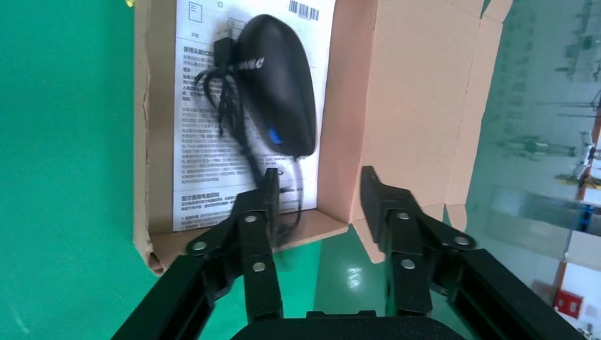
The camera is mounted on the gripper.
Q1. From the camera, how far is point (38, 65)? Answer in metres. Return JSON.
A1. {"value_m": 0.176}

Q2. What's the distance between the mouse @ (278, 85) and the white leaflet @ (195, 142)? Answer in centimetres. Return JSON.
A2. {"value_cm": 7.8}

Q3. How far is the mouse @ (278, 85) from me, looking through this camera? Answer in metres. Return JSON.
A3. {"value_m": 0.219}

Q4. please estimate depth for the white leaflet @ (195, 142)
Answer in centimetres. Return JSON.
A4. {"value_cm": 23.8}

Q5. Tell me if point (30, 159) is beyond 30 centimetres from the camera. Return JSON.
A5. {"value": false}

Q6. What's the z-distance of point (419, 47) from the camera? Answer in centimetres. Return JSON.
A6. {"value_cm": 30.5}

